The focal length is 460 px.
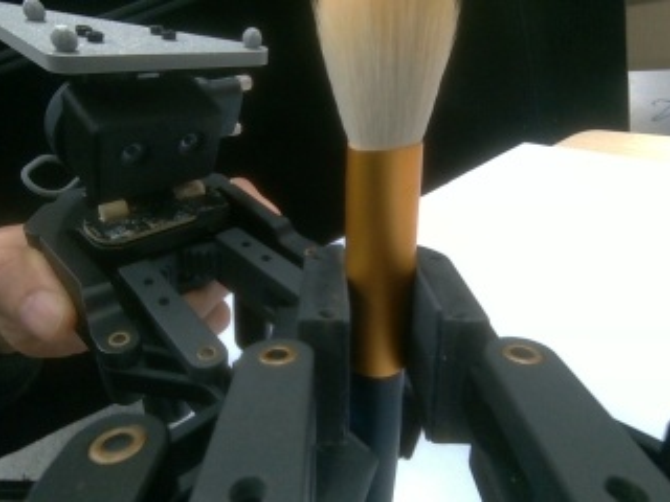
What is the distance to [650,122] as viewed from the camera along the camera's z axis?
1967mm

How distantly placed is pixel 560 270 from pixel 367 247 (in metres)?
0.303

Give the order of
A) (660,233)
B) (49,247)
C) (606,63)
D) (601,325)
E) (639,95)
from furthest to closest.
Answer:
(639,95) → (606,63) → (660,233) → (601,325) → (49,247)

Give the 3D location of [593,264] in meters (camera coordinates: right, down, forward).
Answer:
(0.191, 0.010, 0.338)

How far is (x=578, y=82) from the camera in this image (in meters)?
1.199

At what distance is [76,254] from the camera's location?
15.1 centimetres

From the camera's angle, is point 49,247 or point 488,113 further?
point 488,113

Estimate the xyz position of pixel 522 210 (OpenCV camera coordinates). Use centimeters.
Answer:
(18.0, -3.9, 43.9)

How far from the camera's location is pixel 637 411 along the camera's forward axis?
0.232 metres

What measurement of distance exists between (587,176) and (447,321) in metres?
0.446

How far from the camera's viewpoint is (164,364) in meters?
0.125

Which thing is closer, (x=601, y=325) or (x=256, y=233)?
(x=256, y=233)

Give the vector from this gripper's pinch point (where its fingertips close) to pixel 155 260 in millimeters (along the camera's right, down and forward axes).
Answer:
(-70, -3, 46)

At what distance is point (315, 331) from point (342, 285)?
0.051 ft

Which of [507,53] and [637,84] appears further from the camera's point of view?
[637,84]

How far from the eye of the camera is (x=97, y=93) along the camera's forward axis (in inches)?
5.98

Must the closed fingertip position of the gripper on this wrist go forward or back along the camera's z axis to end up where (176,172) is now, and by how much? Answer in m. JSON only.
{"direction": "forward", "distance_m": 0.060}

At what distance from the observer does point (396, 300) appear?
0.094 meters

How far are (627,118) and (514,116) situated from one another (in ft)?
1.000

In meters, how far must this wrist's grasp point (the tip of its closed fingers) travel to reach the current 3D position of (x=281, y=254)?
0.061

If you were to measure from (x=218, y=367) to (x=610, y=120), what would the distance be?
1.408 metres

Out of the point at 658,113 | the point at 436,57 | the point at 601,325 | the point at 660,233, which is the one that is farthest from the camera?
the point at 658,113

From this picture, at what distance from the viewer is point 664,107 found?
6.628ft

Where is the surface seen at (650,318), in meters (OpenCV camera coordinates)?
(0.192, 0.041, 0.277)

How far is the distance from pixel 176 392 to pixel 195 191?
84 millimetres

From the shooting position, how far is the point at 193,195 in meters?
0.177

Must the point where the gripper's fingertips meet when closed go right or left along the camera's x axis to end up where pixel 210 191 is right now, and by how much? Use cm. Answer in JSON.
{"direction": "left", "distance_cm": 5.7}
